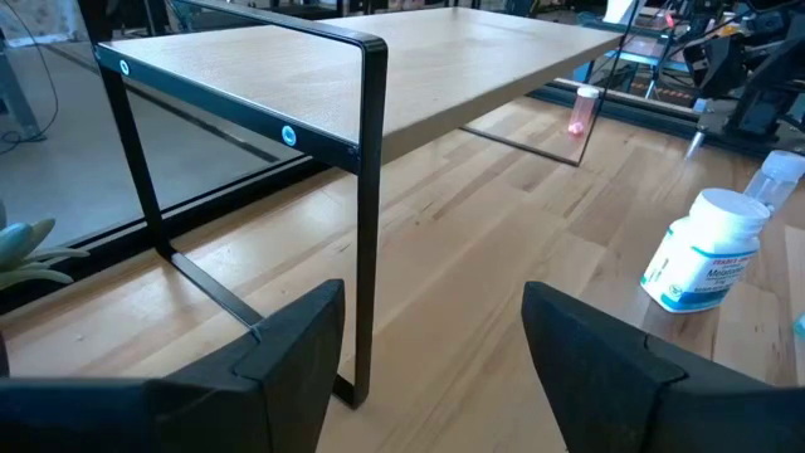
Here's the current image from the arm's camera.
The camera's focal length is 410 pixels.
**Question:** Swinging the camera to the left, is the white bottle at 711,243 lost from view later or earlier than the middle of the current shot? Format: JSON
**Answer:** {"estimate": "earlier"}

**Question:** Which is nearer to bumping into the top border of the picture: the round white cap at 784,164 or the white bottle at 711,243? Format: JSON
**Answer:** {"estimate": "the round white cap"}

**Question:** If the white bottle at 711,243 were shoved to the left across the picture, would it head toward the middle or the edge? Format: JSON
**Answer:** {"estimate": "the middle"}

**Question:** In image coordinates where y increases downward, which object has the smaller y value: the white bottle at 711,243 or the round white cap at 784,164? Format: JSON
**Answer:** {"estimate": "the round white cap"}

